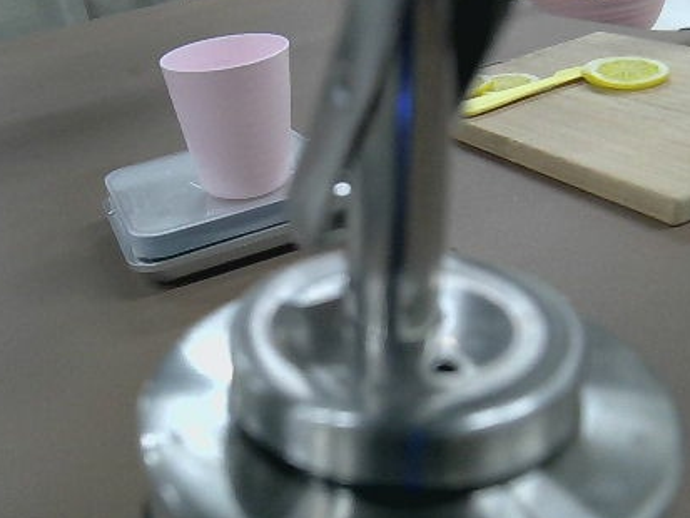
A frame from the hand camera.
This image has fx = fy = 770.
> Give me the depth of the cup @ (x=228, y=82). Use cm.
42.3 centimetres or so.
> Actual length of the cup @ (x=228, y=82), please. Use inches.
Somewhere around 4.1 inches.
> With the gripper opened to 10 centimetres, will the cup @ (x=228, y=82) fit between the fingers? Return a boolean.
true
